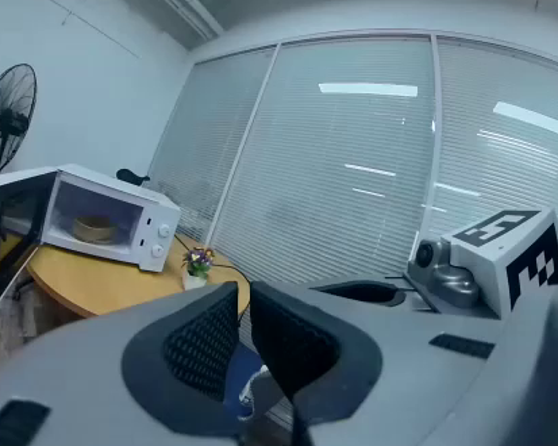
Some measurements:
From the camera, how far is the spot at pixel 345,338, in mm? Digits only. 65
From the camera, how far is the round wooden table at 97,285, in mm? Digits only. 416
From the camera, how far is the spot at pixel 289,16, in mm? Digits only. 1253
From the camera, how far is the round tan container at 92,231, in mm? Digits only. 492
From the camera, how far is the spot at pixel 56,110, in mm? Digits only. 889
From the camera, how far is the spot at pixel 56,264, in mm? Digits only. 366
